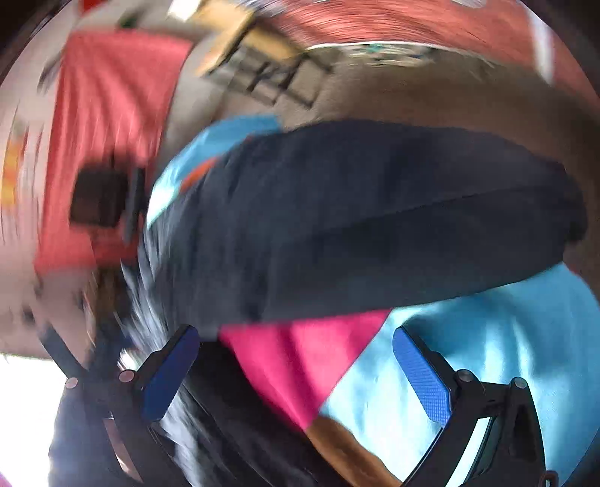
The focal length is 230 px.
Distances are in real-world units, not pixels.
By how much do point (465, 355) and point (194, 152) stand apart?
0.50m

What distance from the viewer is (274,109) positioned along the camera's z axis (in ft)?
3.05

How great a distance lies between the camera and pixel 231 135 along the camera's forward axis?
400 mm

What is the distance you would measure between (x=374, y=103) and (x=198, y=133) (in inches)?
58.84

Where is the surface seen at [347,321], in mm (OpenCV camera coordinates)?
(33, 40, 144)

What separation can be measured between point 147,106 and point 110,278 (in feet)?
4.27

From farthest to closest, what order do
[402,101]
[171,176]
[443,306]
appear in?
[402,101]
[171,176]
[443,306]

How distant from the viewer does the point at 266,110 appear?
0.98 metres

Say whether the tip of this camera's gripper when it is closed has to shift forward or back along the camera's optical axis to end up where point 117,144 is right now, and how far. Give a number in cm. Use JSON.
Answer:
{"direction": "forward", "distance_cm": 99.9}

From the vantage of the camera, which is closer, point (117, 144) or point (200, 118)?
point (117, 144)

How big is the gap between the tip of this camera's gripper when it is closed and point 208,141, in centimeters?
42.1

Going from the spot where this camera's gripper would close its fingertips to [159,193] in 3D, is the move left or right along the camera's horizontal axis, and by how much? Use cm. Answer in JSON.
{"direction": "left", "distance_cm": 29.1}

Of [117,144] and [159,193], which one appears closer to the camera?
[159,193]

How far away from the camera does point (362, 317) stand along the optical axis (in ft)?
0.45

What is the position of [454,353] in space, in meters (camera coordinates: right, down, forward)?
(0.089, 0.052, 0.099)

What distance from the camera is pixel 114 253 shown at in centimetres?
145.5

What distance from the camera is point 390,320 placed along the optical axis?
0.418 feet

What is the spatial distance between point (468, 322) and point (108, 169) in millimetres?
1834

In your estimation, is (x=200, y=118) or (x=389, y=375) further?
(x=200, y=118)

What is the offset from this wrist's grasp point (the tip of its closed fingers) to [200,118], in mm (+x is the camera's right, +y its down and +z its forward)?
(-760, -1156, 1329)

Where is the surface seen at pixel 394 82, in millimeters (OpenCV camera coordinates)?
(307, -556, 510)

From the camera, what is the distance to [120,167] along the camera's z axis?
117.1 centimetres

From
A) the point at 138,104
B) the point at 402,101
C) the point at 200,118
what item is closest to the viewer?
the point at 402,101

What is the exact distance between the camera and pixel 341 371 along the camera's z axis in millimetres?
144

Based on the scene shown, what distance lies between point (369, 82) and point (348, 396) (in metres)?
0.85

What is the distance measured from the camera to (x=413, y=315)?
4.68 inches

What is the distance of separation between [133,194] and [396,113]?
1354mm
